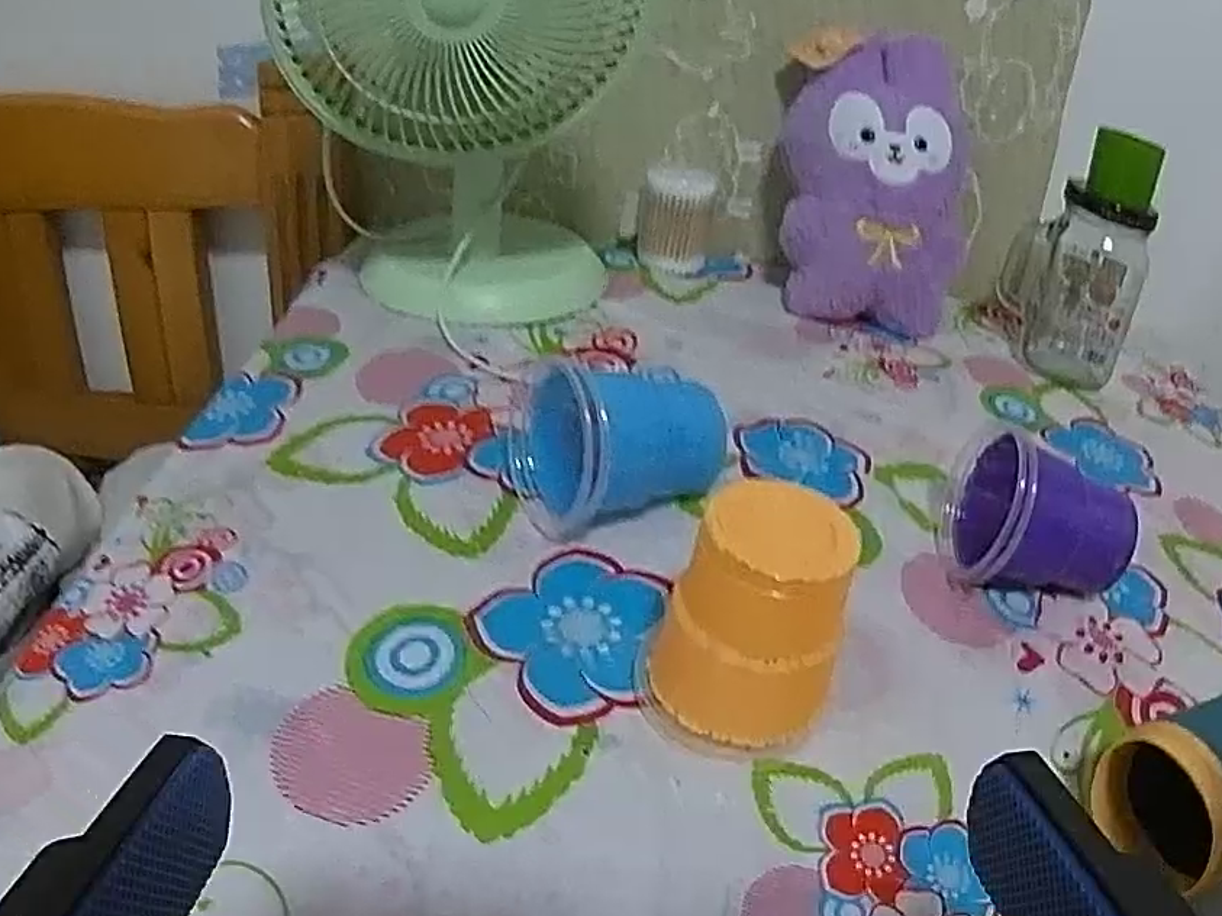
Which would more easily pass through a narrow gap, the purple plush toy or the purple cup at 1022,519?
the purple cup
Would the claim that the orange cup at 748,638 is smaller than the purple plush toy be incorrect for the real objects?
no
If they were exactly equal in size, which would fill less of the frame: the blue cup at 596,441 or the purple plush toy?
the purple plush toy
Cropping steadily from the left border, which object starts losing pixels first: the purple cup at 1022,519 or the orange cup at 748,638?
the orange cup
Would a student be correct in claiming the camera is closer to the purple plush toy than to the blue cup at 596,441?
no
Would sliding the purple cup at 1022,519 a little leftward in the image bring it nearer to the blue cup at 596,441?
yes
